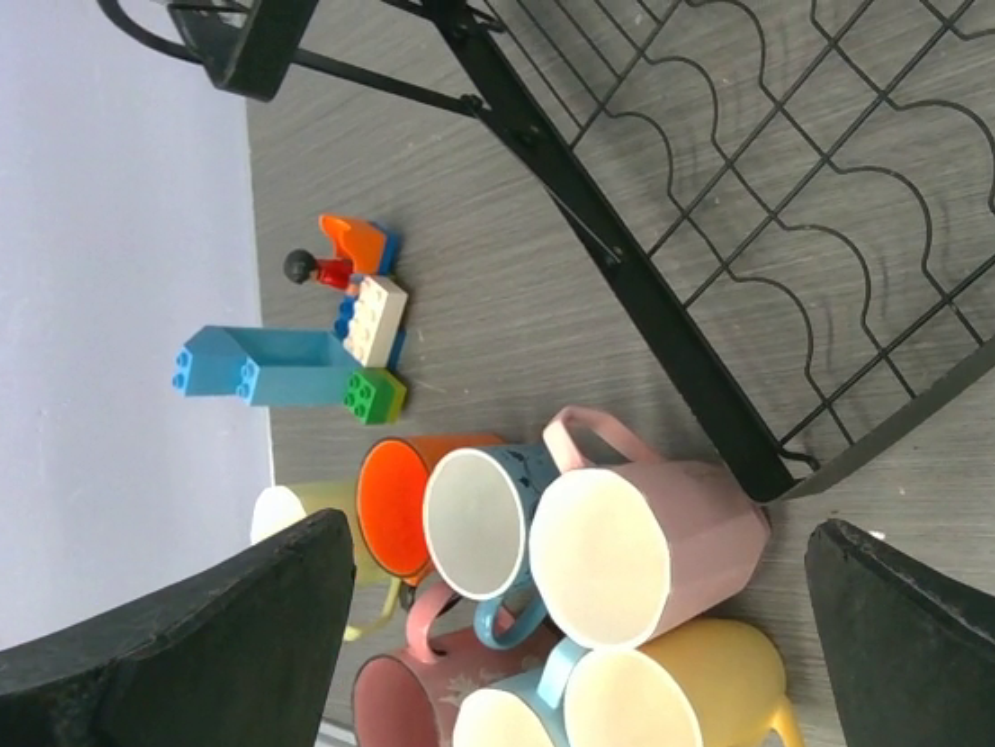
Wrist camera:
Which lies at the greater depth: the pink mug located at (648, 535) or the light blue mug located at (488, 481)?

the light blue mug

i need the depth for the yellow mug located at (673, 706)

34.5 centimeters

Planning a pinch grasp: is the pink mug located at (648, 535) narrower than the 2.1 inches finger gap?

no

